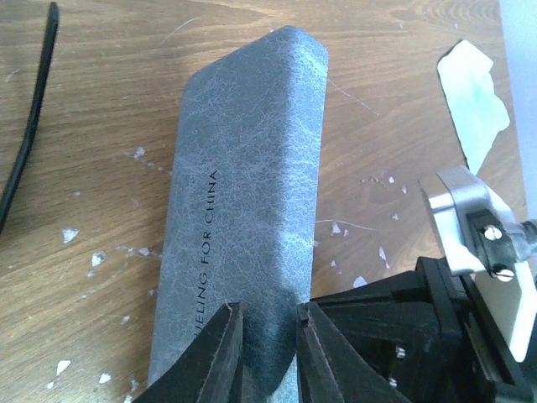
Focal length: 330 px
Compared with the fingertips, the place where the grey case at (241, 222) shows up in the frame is higher.
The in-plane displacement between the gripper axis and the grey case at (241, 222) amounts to 0.9 cm to the left and 2.4 cm up.
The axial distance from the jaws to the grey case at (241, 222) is 1.7 cm.
